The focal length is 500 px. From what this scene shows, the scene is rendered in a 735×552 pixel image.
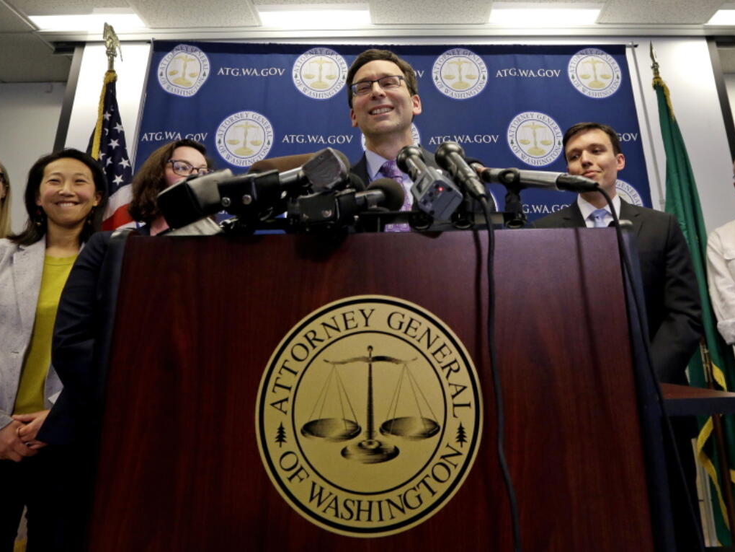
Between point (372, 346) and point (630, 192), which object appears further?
point (630, 192)

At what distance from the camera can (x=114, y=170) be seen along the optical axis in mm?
3051

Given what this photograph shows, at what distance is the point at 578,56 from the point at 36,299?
11.2ft

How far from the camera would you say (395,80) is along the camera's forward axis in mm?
1596

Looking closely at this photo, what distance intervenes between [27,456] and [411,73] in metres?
1.69

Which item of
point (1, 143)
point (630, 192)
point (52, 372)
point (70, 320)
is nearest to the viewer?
point (70, 320)

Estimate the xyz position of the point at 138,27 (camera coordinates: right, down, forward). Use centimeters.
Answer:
(-164, -178, 360)

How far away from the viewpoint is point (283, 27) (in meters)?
3.59

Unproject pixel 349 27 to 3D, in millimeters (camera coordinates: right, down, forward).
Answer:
(-126, -1786, 3603)

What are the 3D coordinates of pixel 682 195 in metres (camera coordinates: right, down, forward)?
(1.88, -0.48, 2.99)

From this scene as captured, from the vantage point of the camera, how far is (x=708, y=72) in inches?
141

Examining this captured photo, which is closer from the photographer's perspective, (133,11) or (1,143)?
(133,11)

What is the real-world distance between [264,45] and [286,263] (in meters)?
3.13

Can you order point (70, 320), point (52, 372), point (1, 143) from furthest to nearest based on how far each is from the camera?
point (1, 143) > point (52, 372) > point (70, 320)

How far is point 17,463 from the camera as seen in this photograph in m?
1.56

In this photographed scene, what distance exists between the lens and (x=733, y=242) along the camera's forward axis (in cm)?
258

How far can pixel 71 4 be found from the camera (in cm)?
349

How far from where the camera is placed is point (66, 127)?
139 inches

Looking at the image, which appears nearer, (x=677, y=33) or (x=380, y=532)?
(x=380, y=532)

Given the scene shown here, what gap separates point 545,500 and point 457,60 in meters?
3.27

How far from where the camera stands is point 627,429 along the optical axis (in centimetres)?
68

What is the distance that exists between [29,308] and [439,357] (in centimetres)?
152

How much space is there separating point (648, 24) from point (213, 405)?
412cm
